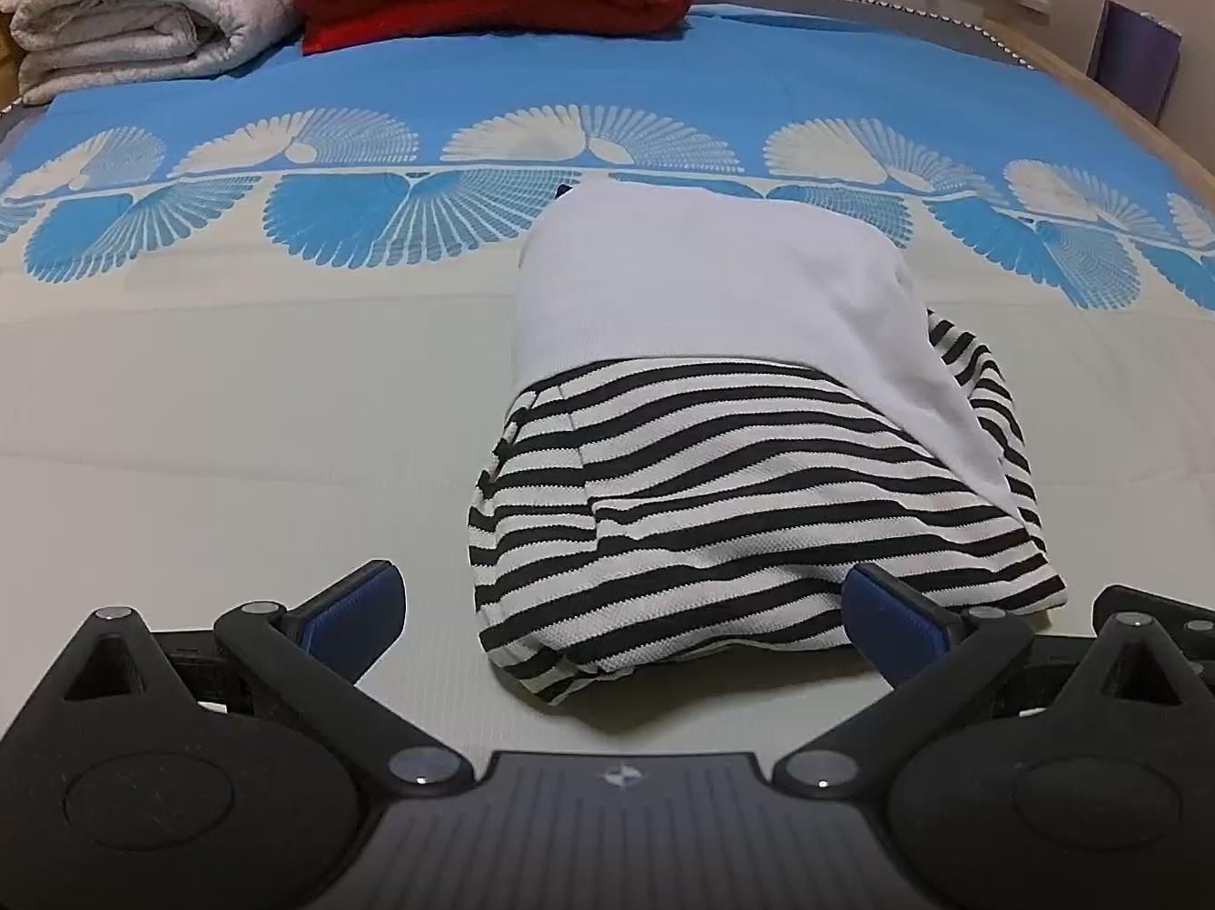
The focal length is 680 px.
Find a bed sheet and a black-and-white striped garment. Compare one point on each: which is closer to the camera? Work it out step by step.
Bed sheet: at (215, 324), depth ≈ 40.6 cm
Black-and-white striped garment: at (658, 508), depth ≈ 23.6 cm
Depths: 23.6 < 40.6
Closer to the camera: black-and-white striped garment
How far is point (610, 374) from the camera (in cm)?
26.5
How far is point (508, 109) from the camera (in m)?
0.655
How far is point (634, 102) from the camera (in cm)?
68.5
